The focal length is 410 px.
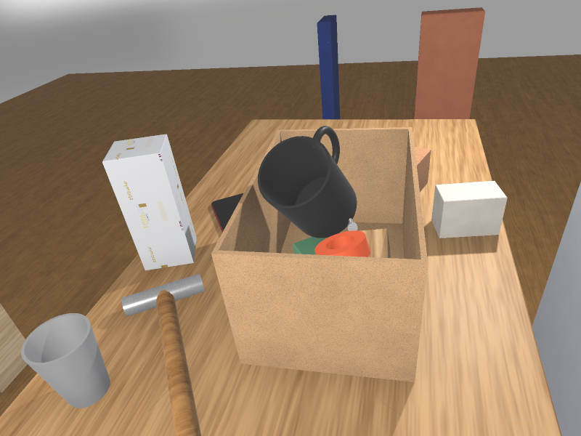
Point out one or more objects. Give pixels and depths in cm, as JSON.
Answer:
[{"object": "hammer", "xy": [172, 346], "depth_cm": 49.4}, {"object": "cup", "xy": [73, 368], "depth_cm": 42.6}, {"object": "box", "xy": [152, 200], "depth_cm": 59.0}]

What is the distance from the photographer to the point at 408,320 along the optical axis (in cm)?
39.9

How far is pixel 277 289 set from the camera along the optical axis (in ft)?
1.34

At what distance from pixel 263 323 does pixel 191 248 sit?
10.15 inches

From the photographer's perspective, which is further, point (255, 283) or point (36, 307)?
point (36, 307)

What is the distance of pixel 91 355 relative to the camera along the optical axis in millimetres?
441

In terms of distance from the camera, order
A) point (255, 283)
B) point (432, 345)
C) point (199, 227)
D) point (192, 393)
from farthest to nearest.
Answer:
point (199, 227)
point (432, 345)
point (192, 393)
point (255, 283)

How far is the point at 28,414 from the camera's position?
0.47 m

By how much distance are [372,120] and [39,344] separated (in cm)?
87.9

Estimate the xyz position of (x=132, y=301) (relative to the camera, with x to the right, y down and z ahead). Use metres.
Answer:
(-0.217, 0.115, 0.566)

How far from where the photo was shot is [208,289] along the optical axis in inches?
23.87

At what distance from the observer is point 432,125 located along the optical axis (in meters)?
1.01

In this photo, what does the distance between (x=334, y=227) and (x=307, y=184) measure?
8.9 centimetres

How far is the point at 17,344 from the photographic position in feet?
5.06

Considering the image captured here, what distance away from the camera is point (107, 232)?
2.31 metres

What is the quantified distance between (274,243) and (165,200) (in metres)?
0.17

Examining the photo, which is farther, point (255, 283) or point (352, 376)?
point (352, 376)

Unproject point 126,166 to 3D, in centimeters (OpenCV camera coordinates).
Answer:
(-22.2, -7.0, 55.6)
